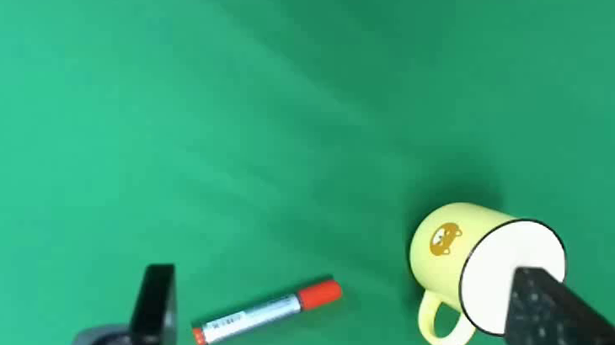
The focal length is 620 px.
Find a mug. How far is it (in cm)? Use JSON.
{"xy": [472, 243], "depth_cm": 46.6}
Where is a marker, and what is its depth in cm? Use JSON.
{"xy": [322, 294], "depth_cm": 51.2}
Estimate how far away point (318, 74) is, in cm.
47.7
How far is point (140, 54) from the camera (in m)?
0.439
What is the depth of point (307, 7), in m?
0.461
